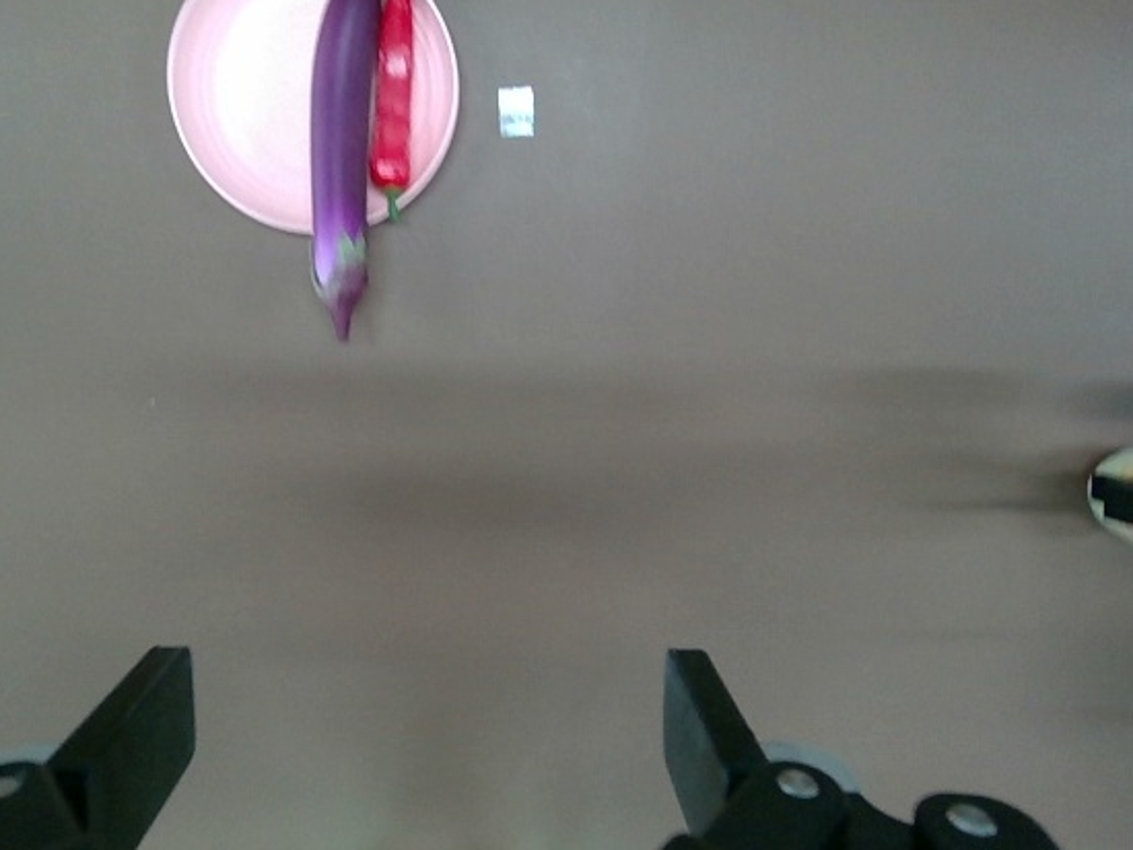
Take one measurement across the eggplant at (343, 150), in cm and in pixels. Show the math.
True size: about 3.6 cm
Edge pixels: (313, 149), (368, 152)
Size in pixels = sqrt((368 - 313)^2 + (152 - 149)^2) = 55 px
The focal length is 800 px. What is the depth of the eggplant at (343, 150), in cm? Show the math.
Distance = focal length * true size / size in pixels = 800 * 3.6 / 55 = 52.4 cm
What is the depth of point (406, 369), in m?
0.601
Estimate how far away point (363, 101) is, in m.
0.522
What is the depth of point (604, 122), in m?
0.569
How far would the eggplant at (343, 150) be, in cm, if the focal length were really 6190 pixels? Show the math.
Distance = focal length * true size / size in pixels = 6190 * 3.6 / 55 = 405.2 cm
